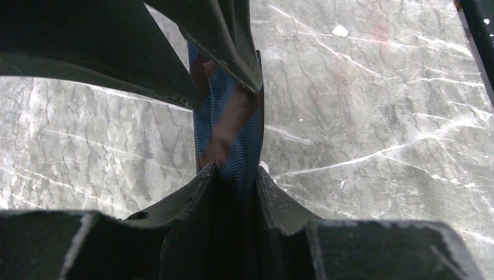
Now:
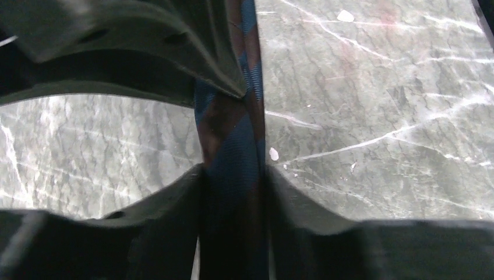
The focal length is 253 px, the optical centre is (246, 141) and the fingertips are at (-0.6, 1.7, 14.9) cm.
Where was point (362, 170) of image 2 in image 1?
[352, 188]
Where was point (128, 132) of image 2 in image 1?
[114, 138]
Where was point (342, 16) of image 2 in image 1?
[337, 30]
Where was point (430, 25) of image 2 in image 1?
[422, 45]
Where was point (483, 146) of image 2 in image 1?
[469, 168]
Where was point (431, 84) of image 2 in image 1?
[422, 104]
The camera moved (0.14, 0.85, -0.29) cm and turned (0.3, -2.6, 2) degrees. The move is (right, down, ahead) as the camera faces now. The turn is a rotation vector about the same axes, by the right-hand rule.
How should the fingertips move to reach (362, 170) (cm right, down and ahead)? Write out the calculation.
Match in image 1: (352, 188)
Lens distortion: small
Corrected for the turn = (352, 188) rotated by (-0.3, 2.6, -2) degrees = (368, 186)
Disparity in y = 186 - 170 = 16 px
Pixels from centre = 186 - 141 = 45 px
Depth = (focal length · move down - pixels from centre · move ahead) / disparity = (253 · 0.85 - 45 · (-0.29)) / 16 = (215.05 - (-13.05)) / 16 = 228.1 / 16 = 14.3 cm
Right of the camera = (x - centre x) · depth / focal length = (362 - 246) · 14.3 / 253 = 6.6 cm
Down from the camera = (y - centre y) · depth / focal length = (170 - 141) · 14.3 / 253 = 1.6 cm
Offset = (right, down, depth) - fingertips = (6.6, 1.6, 14.3) - (-0.6, 1.7, 14.9) = (7.2, -0.1, -0.6) cm
Between the fingers? no
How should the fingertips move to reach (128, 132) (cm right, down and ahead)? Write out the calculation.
Match in image 1: (114, 138)
Lens distortion: small
Corrected for the turn = (114, 138) rotated by (-0.3, 2.6, -2) degrees = (128, 144)
Disparity in y = 144 - 132 = 12 px
Pixels from centre = 144 - 141 = 3 px
Depth = (focal length · move down - pixels from centre · move ahead) / disparity = (253 · 0.85 - 3 · (-0.29)) / 12 = (215.05 - (-0.87)) / 12 = 215.92 / 12 = 18.0 cm
Right of the camera = (x - centre x) · depth / focal length = (128 - 246) · 18.0 / 253 = -8.4 cm
Down from the camera = (y - centre y) · depth / focal length = (132 - 141) · 18.0 / 253 = -0.6 cm
Offset = (right, down, depth) - fingertips = (-8.4, -0.6, 18.0) - (-0.6, 1.7, 14.9) = (-7.8, -2.3, 3.1) cm
Between the fingers? no
